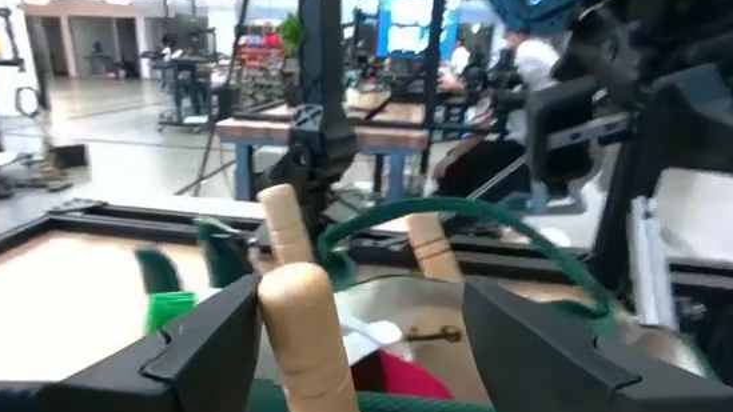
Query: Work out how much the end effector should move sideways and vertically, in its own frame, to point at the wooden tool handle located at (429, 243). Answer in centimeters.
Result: right 4.7 centimeters, down 4.0 centimeters
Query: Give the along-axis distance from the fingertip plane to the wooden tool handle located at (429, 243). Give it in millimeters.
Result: 140 millimeters
